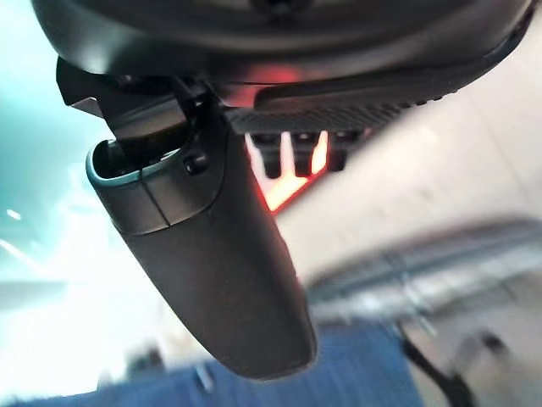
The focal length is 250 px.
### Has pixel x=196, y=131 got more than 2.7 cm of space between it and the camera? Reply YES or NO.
YES

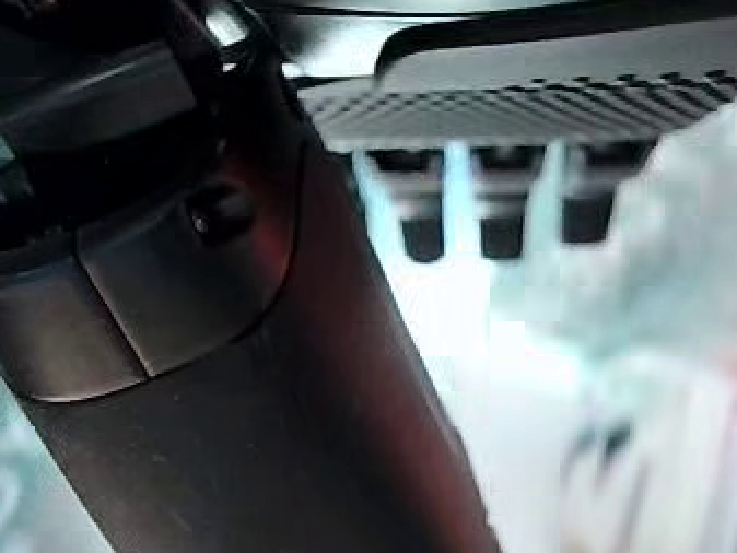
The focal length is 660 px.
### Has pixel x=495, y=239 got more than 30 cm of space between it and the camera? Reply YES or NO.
NO

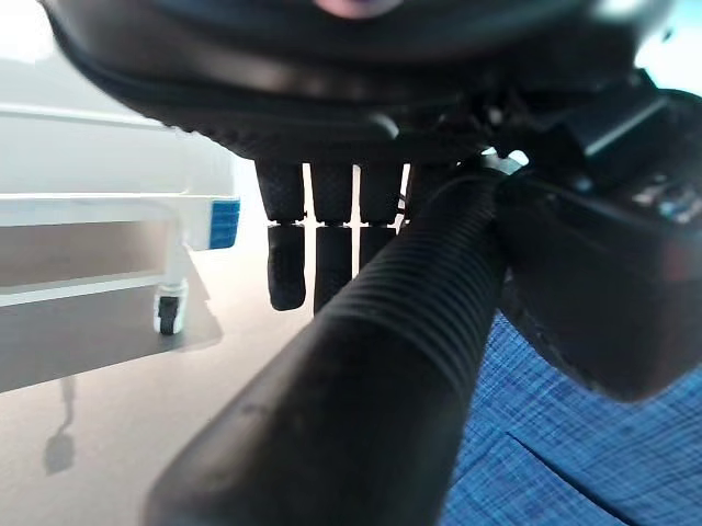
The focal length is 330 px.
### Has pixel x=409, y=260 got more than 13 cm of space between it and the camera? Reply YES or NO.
NO

